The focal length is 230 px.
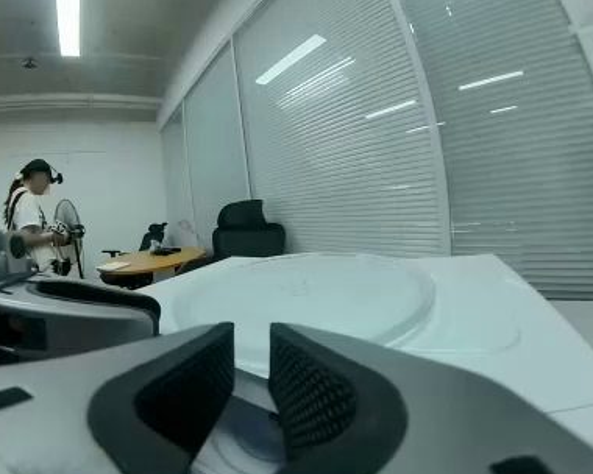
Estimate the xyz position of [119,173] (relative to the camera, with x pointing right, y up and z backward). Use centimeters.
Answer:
(-231.0, 78.8, -247.9)

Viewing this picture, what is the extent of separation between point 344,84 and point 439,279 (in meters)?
0.900

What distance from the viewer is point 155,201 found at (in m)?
2.824

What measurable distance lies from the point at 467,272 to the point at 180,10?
3155 mm

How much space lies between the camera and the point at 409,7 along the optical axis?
0.580m

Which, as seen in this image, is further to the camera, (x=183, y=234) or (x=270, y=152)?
(x=183, y=234)

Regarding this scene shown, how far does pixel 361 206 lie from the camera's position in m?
0.939

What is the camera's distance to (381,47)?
70.4cm

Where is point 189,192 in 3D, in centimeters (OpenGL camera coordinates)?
(-108.0, 43.9, -219.4)

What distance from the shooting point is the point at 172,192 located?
2643 millimetres

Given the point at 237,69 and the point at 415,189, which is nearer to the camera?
the point at 415,189

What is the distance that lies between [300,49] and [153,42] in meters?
2.468

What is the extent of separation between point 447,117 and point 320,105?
1.750 ft

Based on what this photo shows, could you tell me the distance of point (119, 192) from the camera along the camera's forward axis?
2.508m

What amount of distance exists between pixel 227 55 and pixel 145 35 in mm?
1665

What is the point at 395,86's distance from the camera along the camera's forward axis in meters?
0.721

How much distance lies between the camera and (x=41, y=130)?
5.637 feet

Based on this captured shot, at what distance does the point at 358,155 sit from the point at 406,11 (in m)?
0.572

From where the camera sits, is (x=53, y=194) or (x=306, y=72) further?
(x=53, y=194)

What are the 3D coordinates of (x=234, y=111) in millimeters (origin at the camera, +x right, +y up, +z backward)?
(-403, 851, -1414)

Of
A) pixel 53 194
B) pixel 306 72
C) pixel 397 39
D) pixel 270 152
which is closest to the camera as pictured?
pixel 397 39

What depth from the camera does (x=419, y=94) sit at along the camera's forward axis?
0.676 m

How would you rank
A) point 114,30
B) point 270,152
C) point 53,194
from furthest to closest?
1. point 53,194
2. point 114,30
3. point 270,152
